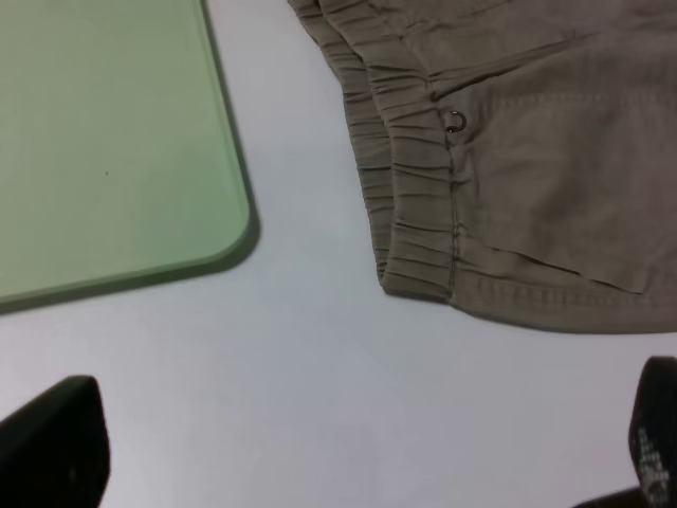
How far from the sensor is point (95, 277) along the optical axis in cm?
38.1

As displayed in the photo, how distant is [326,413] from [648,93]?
0.333 m

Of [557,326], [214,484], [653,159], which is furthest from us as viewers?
[653,159]

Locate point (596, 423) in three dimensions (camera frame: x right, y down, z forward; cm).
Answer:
(14.1, 9.5, 35.5)

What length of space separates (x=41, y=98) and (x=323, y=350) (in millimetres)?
266

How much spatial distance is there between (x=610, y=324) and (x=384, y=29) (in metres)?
0.253

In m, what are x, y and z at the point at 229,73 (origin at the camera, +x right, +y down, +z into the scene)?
(-0.080, -0.130, 0.475)

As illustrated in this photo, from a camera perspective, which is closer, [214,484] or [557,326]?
[214,484]

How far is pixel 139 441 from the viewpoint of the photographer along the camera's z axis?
337 mm

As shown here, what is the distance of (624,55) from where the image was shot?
481mm

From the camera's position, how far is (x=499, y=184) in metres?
0.417

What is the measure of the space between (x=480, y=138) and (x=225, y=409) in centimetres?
24.0

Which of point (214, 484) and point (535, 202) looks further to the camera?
point (535, 202)

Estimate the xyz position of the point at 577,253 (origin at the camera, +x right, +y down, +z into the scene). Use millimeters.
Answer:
(151, 2, 409)

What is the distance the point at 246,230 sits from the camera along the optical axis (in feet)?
1.311

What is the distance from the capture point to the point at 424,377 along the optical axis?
14.31 inches

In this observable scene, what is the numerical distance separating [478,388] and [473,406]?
0.011 meters

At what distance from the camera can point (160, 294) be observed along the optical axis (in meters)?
0.381

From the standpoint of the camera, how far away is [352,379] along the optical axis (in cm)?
36.0

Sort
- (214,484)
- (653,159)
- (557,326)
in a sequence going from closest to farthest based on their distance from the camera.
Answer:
(214,484), (557,326), (653,159)

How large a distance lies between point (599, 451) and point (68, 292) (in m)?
0.309

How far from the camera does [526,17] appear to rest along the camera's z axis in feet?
1.638

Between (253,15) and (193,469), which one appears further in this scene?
(253,15)
